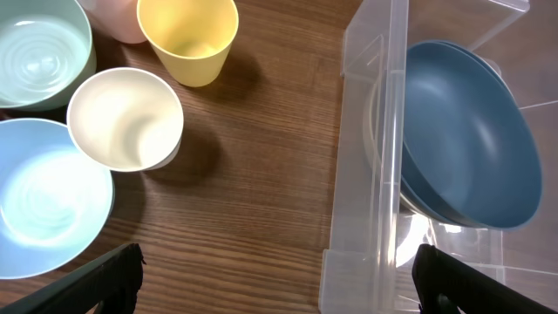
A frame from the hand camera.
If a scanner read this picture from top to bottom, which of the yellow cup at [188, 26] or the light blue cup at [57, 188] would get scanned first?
the yellow cup

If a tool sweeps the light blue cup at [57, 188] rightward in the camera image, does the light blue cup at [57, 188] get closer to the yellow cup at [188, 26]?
yes

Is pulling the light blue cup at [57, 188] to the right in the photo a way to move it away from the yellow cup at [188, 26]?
no

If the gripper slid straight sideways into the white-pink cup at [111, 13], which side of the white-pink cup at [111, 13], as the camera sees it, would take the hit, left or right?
right

